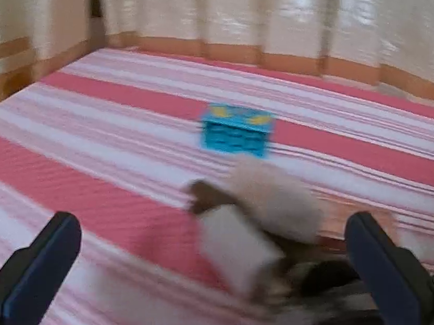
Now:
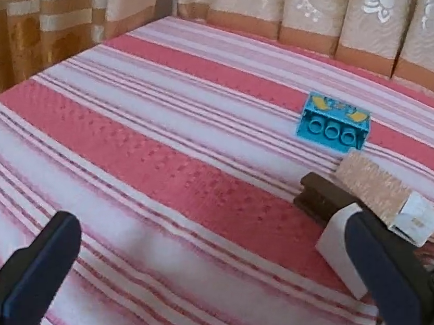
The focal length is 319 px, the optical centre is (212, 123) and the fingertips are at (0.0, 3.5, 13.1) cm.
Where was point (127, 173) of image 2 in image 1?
[43, 197]
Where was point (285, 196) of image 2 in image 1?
[181, 207]
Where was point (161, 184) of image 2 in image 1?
[76, 207]
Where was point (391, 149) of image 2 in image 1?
[303, 147]
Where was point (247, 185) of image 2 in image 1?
[147, 199]
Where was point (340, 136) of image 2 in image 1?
[242, 142]
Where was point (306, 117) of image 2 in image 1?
[207, 128]
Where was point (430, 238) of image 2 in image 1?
[323, 233]
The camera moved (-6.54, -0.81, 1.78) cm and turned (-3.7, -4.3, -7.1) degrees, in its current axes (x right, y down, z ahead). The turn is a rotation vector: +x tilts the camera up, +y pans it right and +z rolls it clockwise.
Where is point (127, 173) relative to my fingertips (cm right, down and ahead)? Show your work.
Match in image 1: (43, 197)
Lens distortion: too large to triangulate
Depth ≈ 22.1 cm
Right of the camera ≈ -6.1 cm
Down from the camera ≈ 3.5 cm
Offset = (right, down, depth) − fingertips = (-6.1, 3.5, 22.1) − (0.0, 3.5, 13.1) = (-6.1, 0.0, 9.0) cm
Is that point where the fingertips would close? no
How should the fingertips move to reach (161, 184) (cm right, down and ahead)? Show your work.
Match in image 1: (76, 207)
Lens distortion: too large to triangulate
Depth ≈ 21.6 cm
Right of the camera = (x − centre x) × depth / focal length = (161 − 212) × 21.6 / 319 = -3.5 cm
Down from the camera = (y − centre y) × depth / focal length = (184 − 123) × 21.6 / 319 = 4.1 cm
Offset = (right, down, depth) − fingertips = (-3.5, 4.1, 21.6) − (0.0, 3.5, 13.1) = (-3.5, 0.6, 8.5) cm
Is that point where the fingertips would close? no
